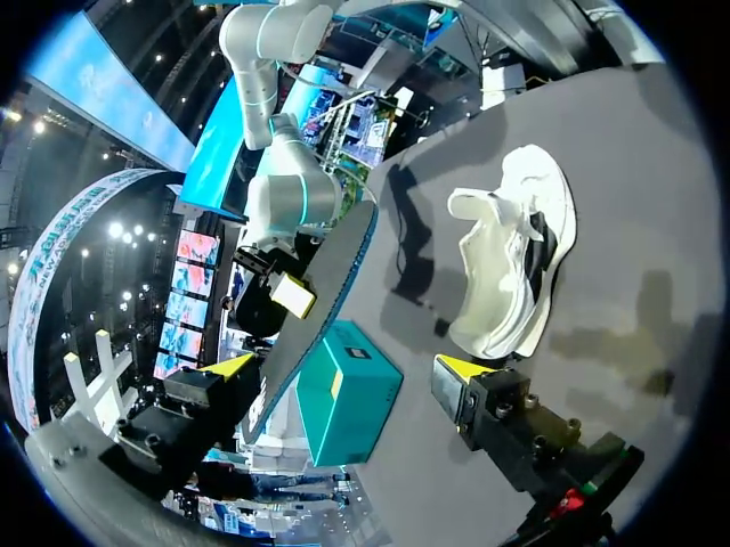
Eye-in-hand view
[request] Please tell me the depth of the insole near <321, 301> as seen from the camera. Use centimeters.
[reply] 17.5 cm
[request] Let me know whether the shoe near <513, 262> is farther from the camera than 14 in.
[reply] no
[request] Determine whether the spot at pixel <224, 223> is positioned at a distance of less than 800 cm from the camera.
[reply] yes
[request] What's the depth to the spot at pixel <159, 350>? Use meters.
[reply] 4.909 m
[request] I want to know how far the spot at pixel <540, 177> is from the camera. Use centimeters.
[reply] 21.8 cm
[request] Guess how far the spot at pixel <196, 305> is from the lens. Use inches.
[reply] 209.3 in
